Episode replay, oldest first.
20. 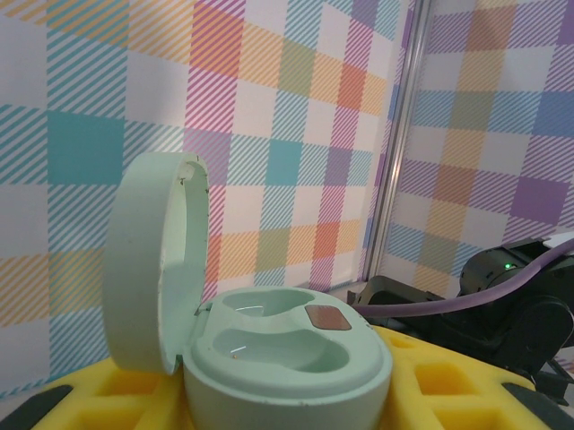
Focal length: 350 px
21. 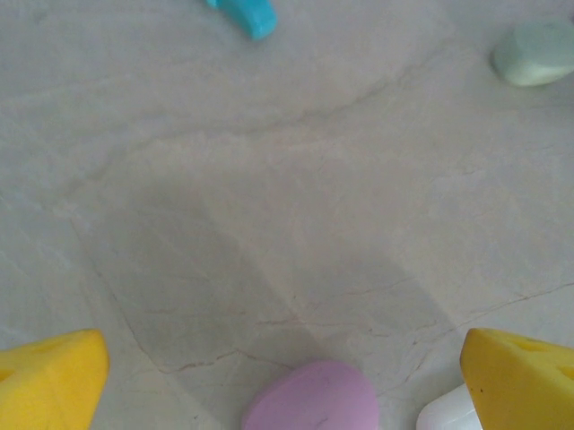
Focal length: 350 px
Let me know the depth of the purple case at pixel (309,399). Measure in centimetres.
14.2
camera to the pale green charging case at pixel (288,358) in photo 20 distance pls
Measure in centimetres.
6.7
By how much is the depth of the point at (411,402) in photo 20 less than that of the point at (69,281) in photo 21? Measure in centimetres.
10.5
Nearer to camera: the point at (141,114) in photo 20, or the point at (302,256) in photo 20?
point at (141,114) in photo 20
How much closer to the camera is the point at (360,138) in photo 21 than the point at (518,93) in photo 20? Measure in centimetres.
53.7
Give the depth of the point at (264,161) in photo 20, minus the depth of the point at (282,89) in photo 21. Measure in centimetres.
44.1
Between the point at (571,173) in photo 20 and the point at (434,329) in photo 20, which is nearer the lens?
point at (434,329) in photo 20
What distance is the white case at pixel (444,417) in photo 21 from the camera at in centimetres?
15.9
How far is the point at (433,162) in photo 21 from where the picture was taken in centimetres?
21.6
